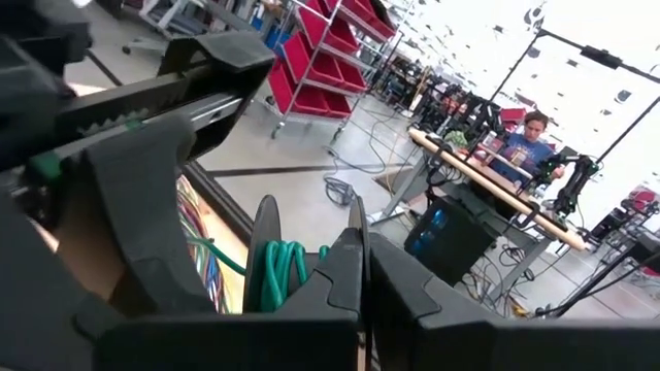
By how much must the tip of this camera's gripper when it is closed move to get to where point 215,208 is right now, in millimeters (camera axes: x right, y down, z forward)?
(-190, 15, 404)

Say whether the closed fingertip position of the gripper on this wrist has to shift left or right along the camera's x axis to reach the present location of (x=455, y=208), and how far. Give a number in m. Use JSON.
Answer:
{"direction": "right", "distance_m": 0.842}

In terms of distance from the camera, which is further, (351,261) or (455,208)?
(455,208)

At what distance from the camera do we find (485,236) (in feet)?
7.23

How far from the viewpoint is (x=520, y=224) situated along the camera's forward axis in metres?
2.13

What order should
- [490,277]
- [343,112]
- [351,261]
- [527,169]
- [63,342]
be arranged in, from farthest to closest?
1. [343,112]
2. [490,277]
3. [527,169]
4. [351,261]
5. [63,342]

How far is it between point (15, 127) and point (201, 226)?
40.5cm

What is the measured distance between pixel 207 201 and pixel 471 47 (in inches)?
209.00

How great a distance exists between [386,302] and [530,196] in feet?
7.90

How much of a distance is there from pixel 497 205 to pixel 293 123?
7.459 ft

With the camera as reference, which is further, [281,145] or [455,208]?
[281,145]

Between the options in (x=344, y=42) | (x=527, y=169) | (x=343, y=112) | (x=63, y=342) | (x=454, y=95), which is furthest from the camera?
(x=454, y=95)

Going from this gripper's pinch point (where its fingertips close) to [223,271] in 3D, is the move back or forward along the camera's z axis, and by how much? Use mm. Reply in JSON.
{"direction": "forward", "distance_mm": 313}

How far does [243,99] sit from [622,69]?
2.97 meters

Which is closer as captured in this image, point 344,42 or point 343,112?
point 344,42

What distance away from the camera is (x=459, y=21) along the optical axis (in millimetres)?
4868

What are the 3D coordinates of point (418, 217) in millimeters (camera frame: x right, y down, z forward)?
(806, 286, 3111)

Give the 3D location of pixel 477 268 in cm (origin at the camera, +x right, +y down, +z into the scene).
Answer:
(112.4, 62.4, 255.5)

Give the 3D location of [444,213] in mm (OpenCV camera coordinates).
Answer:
(798, 187, 2348)

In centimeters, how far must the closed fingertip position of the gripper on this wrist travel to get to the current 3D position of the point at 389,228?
259.9

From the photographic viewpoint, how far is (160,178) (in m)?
0.07

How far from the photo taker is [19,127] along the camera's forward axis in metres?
0.07

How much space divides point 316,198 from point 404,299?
241.5 centimetres

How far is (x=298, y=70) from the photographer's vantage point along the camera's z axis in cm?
289.5

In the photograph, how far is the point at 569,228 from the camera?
1.98 meters

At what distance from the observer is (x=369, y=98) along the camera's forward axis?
5.73m

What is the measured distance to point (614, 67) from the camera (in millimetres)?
2223
